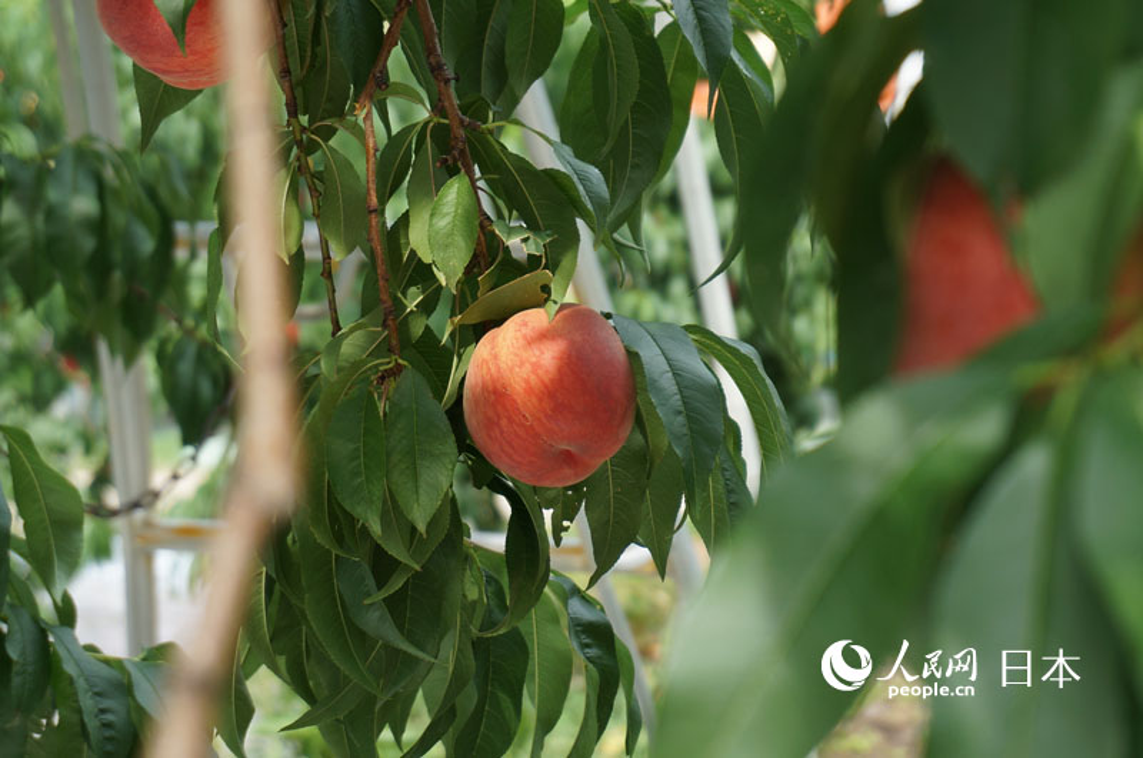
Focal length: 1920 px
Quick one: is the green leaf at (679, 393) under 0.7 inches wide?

No

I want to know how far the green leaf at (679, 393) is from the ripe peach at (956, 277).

17.0 inches

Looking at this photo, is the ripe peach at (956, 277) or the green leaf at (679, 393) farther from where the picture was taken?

The green leaf

